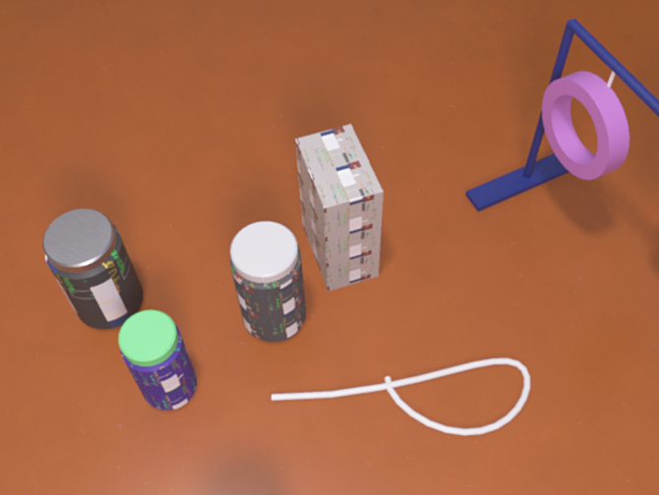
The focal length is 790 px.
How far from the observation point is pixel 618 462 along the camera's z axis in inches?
31.89

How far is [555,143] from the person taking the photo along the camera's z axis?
87.1 centimetres

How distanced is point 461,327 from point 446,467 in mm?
162

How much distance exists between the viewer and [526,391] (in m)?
0.85

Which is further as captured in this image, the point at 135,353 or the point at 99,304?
the point at 99,304

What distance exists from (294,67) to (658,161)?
0.51 metres

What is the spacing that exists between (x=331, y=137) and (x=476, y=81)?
35.6cm

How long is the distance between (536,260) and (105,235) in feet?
1.63

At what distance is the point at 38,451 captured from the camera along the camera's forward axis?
827 millimetres

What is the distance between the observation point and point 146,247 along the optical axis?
96.7 centimetres

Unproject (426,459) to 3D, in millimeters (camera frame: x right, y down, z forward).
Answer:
(99, 217, 815)

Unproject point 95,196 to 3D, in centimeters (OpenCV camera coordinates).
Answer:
(-30.0, -6.5, 101.3)

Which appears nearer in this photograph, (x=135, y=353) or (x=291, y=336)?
(x=135, y=353)

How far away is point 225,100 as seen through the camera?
1.10 meters

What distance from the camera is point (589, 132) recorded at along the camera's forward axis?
3.464ft

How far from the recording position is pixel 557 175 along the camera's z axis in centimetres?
100.7

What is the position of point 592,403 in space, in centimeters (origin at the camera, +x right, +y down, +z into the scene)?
(27.9, 16.5, 84.6)

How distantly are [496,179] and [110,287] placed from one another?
488 millimetres

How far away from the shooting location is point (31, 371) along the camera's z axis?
2.881ft

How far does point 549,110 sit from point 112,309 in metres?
0.52
